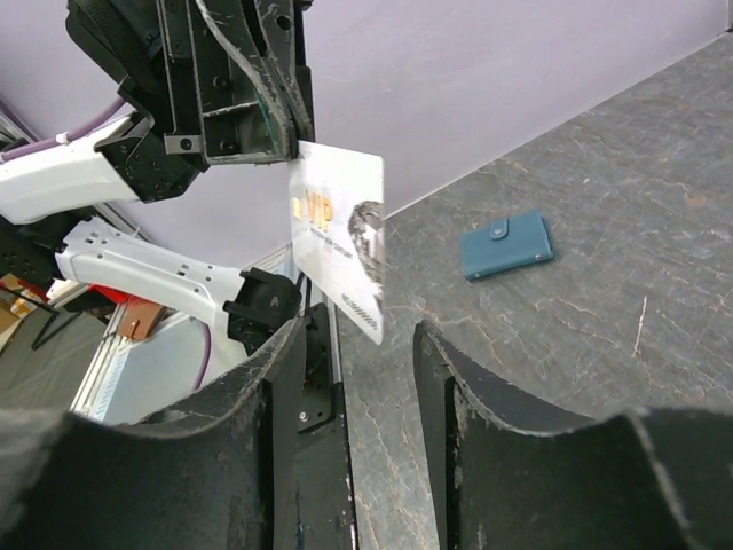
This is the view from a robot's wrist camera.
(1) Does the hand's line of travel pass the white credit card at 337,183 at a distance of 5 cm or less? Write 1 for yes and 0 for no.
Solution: 1
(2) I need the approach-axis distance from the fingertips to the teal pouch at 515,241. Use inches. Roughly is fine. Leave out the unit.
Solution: 11
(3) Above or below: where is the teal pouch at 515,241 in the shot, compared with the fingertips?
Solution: above
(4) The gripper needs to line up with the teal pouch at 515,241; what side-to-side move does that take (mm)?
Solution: right by 187
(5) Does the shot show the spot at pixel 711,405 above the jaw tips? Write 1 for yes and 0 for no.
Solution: 0
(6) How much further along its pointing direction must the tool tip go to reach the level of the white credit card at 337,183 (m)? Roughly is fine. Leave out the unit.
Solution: 0.03
